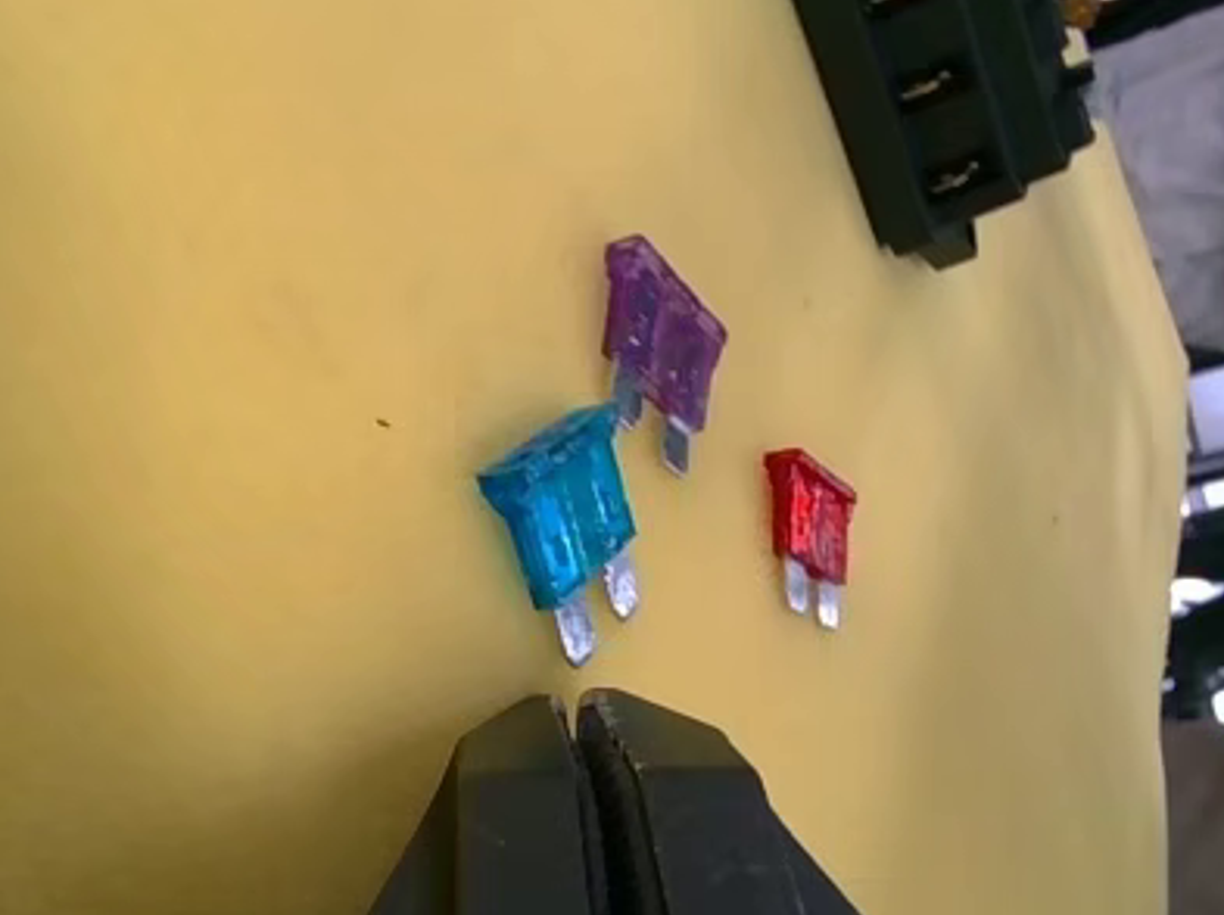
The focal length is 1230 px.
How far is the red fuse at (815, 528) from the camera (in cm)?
15.8
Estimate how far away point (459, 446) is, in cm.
10.4
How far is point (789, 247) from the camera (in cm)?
17.2
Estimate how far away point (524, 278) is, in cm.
11.6
